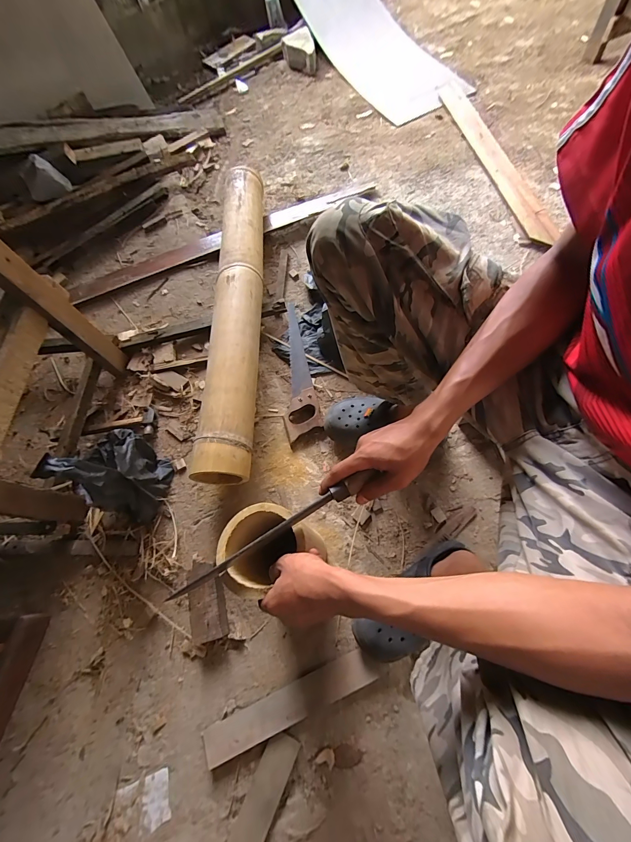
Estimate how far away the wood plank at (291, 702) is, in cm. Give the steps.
Edges: (205, 751), (368, 662)
Actual size: about 32.8 cm
Size in the image = sqrt((368 - 205)^2 + (751 - 662)^2) = 186 px
Focal length: about 330 px
Depth = focal length * actual size / size in the image = 330 * 32.8 / 186 = 58.2 cm
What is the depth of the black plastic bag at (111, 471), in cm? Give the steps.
Edges: (42, 457), (158, 512)
Actual size: about 25.7 cm
Size in the image = sqrt((158 - 42)^2 + (512 - 457)^2) = 128 px
Depth = focal length * actual size / size in the image = 330 * 25.7 / 128 = 66.3 cm
